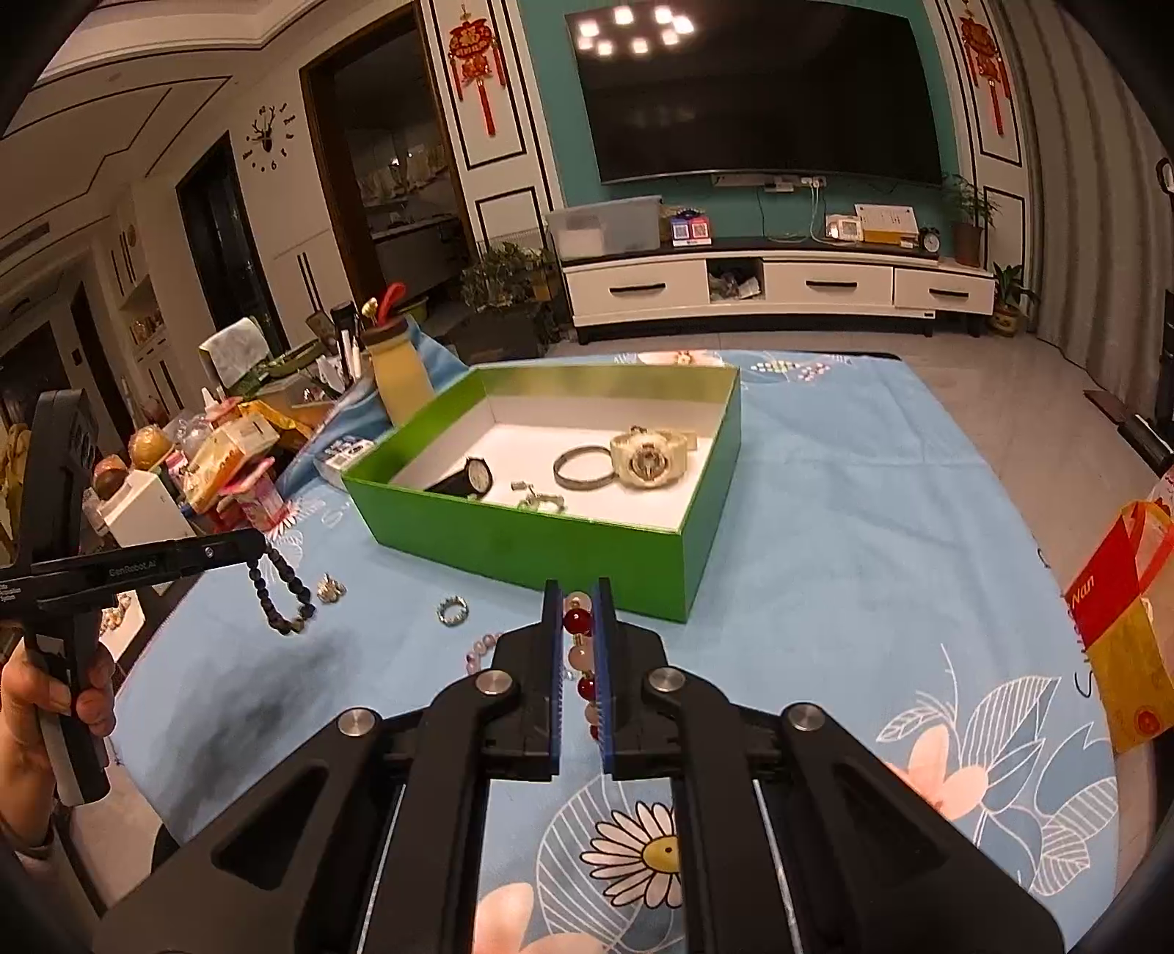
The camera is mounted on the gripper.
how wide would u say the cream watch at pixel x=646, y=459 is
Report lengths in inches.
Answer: 2.4 in
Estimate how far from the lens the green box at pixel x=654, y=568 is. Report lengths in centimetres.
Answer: 23.2 cm
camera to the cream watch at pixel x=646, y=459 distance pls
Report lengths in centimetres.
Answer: 35.0 cm
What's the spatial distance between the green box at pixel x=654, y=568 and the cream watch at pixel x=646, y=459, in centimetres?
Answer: 13.4 cm
